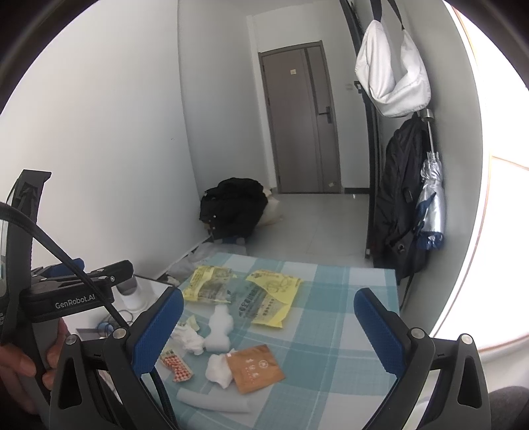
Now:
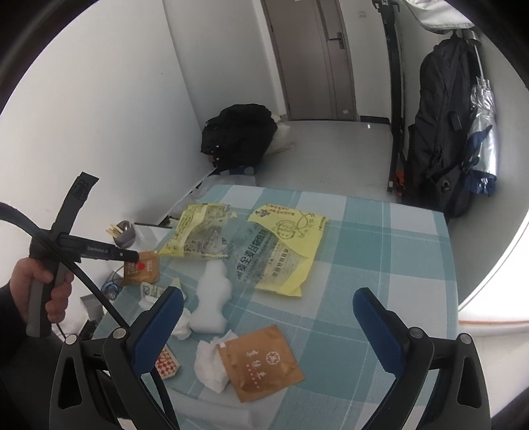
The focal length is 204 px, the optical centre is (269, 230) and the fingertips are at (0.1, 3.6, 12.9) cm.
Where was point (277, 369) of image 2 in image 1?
[266, 371]
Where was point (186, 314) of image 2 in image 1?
[201, 337]
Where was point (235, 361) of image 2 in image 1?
[238, 365]
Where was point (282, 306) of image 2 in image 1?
[269, 333]
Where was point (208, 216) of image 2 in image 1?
[215, 275]
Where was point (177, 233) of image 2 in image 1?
[191, 284]
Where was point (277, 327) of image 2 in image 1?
[266, 346]
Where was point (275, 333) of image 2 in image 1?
[265, 349]
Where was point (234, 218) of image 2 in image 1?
[235, 278]
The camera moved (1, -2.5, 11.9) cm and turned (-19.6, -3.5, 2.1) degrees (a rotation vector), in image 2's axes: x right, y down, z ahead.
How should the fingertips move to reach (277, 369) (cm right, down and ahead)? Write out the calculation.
Match in image 1: (266, 371)
Lens distortion: too large to triangulate
Depth ≈ 15.3 cm
Right of the camera ≈ 0.7 cm
Down from the camera ≈ 12.5 cm
From the fingertips = (right, down, depth) - fingertips = (0.7, 12.5, 15.3) - (0.1, 3.6, 12.9) = (0.6, 8.9, 2.4) cm
Is that point where the fingertips would close? no
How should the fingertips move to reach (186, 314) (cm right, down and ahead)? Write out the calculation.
Match in image 1: (201, 337)
Lens distortion: too large to triangulate
Depth ≈ 19.5 cm
Right of the camera ≈ -9.1 cm
Down from the camera ≈ 9.1 cm
From the fingertips = (right, down, depth) - fingertips = (-9.1, 9.1, 19.5) - (0.1, 3.6, 12.9) = (-9.2, 5.5, 6.6) cm
Is that point where the fingertips would close? no
